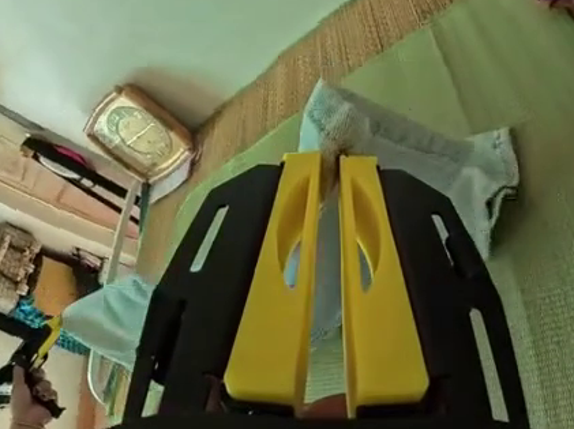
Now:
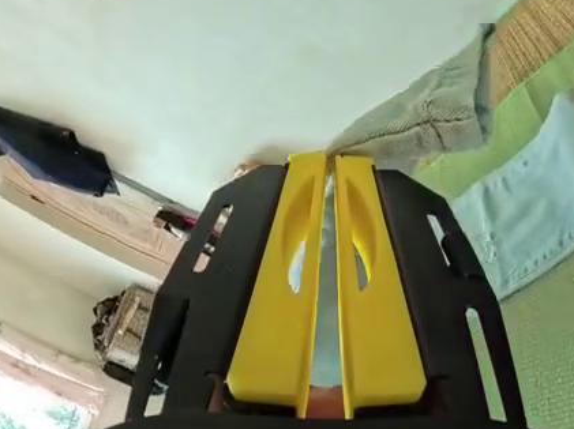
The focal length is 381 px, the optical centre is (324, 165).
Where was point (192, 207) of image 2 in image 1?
[65, 135]
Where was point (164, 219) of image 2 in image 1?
[32, 148]
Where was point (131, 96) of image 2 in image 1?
[1, 5]
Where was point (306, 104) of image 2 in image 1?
[191, 23]
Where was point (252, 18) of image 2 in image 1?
out of view
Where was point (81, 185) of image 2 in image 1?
out of view
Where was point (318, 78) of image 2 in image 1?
out of view
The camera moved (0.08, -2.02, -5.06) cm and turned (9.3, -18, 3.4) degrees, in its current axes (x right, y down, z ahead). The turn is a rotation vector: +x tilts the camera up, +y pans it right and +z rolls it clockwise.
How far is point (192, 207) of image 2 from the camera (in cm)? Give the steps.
Match in image 1: (65, 135)
Lens distortion: too large to triangulate
Estimated depth: about 148.2 cm
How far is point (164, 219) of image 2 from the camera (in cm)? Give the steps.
Match in image 1: (32, 148)
Lens distortion: too large to triangulate
Estimated depth: about 150.5 cm
